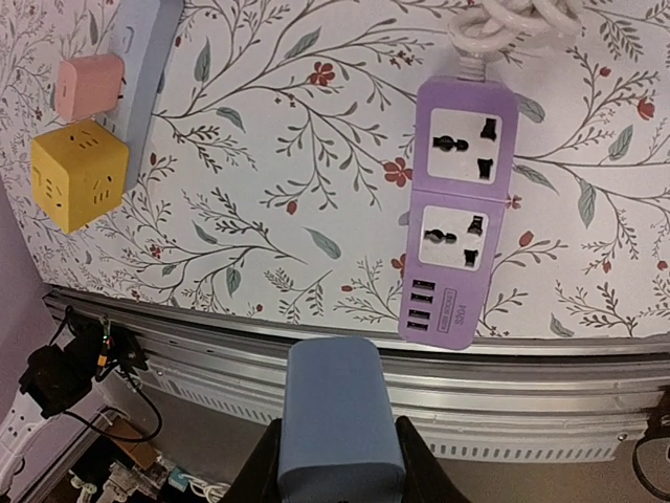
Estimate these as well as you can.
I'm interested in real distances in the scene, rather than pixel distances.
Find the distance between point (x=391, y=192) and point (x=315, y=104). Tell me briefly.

Roughly 0.070m.

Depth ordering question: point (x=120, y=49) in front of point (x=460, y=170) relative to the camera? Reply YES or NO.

NO

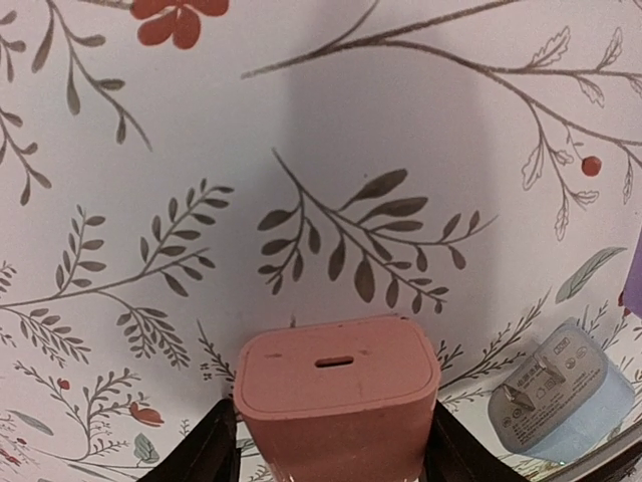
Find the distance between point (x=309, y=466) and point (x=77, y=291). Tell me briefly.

Roughly 0.074m.

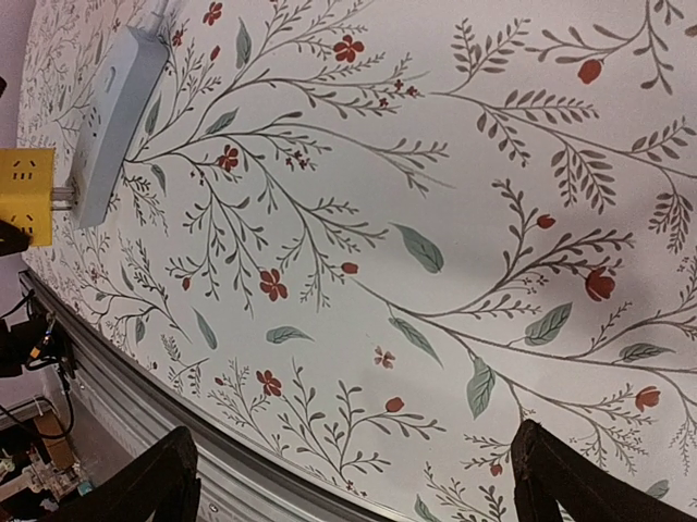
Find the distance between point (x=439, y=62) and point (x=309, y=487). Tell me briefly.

Roughly 0.255m.

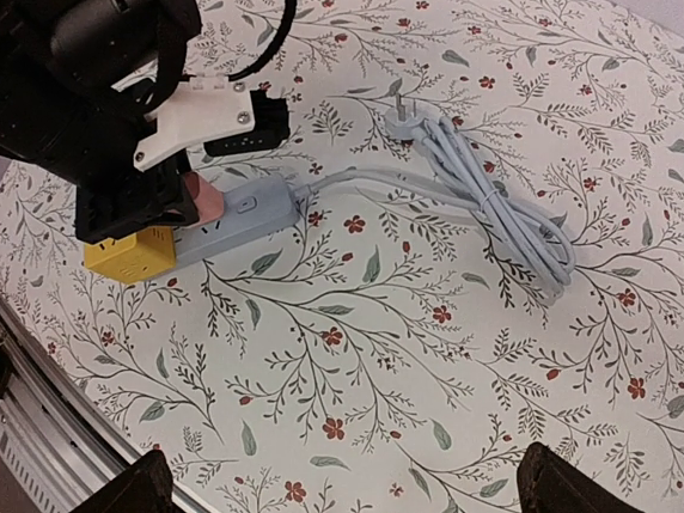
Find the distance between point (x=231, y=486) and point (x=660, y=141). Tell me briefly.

Roughly 0.518m.

